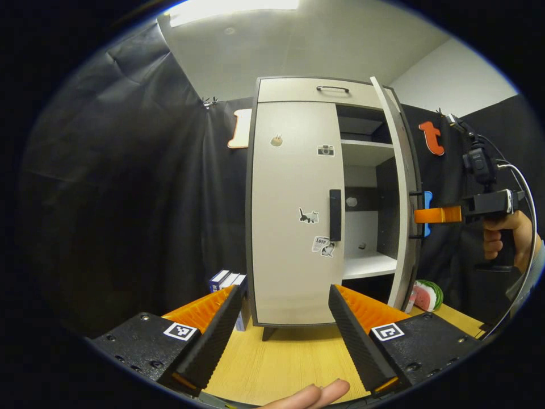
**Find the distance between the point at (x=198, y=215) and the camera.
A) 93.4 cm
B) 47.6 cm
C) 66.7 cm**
A

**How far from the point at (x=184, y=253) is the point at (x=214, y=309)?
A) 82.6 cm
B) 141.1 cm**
A

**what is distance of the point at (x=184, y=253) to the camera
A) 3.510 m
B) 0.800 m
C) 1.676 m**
B

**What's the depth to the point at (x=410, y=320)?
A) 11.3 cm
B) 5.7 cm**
B

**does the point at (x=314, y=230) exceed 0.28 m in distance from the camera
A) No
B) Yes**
B

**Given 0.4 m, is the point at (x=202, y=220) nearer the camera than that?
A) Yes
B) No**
B

